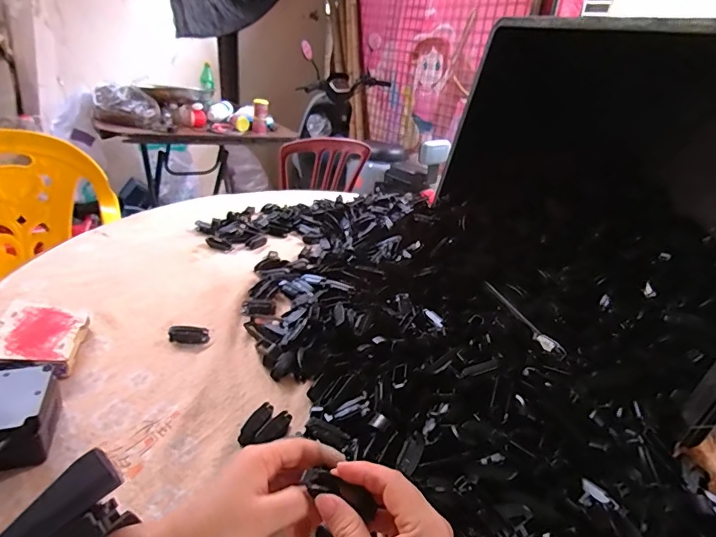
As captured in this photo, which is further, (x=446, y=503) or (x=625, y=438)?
(x=625, y=438)

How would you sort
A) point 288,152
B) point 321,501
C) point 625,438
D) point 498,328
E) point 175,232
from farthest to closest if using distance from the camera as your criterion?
point 288,152 > point 175,232 > point 498,328 > point 625,438 > point 321,501

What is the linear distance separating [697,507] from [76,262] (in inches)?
33.11

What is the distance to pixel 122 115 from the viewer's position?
1.89 meters

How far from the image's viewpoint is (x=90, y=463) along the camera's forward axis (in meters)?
0.28

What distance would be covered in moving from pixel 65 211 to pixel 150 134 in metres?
0.54

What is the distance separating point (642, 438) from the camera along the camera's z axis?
16.90 inches

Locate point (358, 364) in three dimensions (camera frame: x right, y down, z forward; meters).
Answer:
(0.000, 0.115, 0.537)

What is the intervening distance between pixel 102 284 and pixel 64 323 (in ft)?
0.50

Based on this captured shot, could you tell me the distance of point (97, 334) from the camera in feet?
1.85

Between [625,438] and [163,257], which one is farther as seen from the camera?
[163,257]

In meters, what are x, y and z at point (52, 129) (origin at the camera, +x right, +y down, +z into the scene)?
(-1.278, -0.581, 1.878)

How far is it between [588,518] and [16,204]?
172.0 centimetres

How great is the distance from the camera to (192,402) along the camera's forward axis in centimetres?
48.0

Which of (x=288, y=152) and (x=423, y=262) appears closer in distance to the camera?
(x=423, y=262)

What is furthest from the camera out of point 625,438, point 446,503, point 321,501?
point 625,438

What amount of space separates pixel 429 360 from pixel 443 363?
0.049 ft

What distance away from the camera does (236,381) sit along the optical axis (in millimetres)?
526

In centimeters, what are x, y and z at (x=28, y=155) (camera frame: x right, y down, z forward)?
(-105.1, -36.0, 143.5)

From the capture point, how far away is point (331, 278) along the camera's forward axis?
2.362 feet

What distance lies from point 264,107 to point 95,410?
1904 mm

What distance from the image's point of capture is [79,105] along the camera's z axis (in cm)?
191.1

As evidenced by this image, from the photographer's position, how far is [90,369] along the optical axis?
0.51 meters
